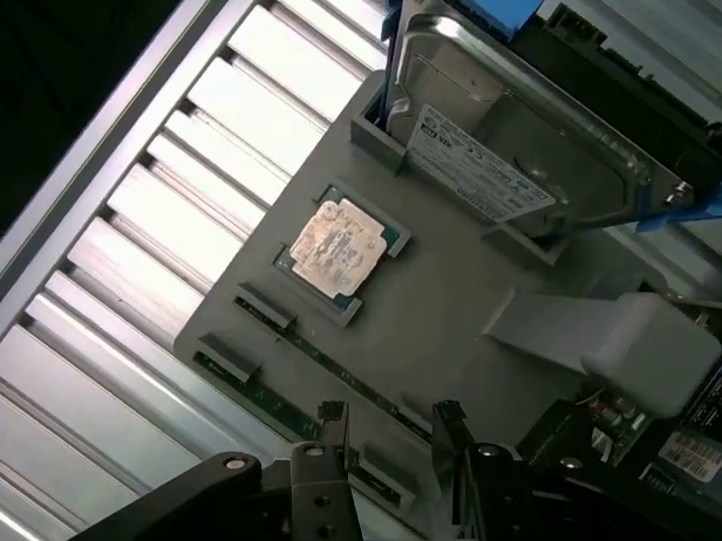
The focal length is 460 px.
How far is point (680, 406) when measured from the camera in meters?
0.13

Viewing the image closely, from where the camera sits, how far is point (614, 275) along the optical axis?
10.15 inches

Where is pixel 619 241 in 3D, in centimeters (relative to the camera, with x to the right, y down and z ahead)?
(15.4, -1.7, 27.1)

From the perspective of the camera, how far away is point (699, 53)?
27.8 cm

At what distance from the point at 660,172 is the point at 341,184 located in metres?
0.16

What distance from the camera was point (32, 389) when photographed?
0.897 ft

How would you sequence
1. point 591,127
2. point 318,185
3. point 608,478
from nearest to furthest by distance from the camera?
point 608,478 → point 591,127 → point 318,185

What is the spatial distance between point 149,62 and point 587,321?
0.27 metres

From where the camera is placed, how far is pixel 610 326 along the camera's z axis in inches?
5.38

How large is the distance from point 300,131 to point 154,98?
0.09 metres

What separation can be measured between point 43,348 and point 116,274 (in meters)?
0.06

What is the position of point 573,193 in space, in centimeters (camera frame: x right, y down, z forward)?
(7.4, -2.7, 15.9)

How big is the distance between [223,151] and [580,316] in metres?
0.21

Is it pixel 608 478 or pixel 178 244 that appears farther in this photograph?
pixel 178 244

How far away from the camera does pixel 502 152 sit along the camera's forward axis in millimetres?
167

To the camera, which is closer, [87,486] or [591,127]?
[591,127]

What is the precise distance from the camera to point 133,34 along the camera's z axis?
3.468ft

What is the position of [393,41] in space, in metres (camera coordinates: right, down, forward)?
(0.011, -0.078, 0.157)

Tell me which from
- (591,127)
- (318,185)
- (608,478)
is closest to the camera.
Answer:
(608,478)

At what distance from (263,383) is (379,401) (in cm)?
6.7

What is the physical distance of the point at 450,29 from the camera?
125 millimetres

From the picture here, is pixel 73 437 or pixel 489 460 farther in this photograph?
pixel 73 437

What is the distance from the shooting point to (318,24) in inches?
10.93
